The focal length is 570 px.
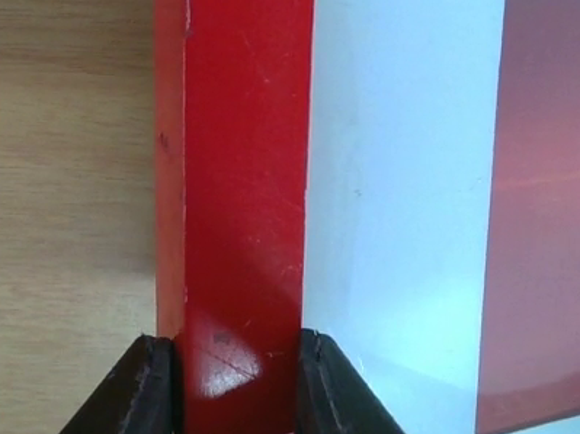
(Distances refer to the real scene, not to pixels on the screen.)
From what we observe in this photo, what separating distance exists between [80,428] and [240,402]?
0.115 ft

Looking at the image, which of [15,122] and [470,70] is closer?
[15,122]

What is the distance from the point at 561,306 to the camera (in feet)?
0.792

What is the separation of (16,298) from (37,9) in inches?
3.68

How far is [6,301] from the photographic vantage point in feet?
0.595

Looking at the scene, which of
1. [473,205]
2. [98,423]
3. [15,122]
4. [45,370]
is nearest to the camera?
[98,423]

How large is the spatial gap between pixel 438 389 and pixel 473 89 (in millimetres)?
114

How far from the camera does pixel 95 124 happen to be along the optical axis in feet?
0.571

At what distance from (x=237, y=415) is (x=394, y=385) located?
13.9 cm

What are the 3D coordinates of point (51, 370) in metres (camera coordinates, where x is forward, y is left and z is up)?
(0.192, 0.081, -0.053)

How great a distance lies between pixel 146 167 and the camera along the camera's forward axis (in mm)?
182

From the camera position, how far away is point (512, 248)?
22.6cm

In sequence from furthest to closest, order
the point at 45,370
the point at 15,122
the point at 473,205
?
1. the point at 473,205
2. the point at 45,370
3. the point at 15,122

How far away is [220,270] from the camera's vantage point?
3.44 inches

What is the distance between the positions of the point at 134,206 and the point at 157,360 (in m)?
0.108

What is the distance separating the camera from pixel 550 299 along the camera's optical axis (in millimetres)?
238

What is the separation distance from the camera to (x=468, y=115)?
206 millimetres

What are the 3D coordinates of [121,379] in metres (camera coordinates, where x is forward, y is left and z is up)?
(0.076, 0.022, -0.022)

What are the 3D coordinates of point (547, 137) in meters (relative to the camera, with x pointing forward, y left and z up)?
(0.220, -0.095, 0.030)

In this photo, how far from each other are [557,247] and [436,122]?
0.076 meters

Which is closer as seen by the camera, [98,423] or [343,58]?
[98,423]

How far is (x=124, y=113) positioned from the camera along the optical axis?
0.577ft
